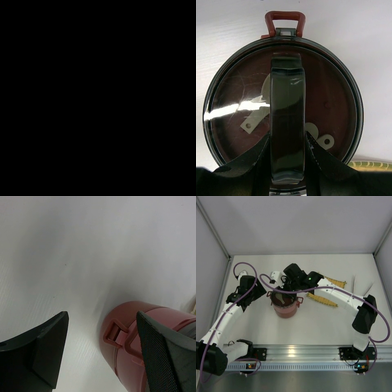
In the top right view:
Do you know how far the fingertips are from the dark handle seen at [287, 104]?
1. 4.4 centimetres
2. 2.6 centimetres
1
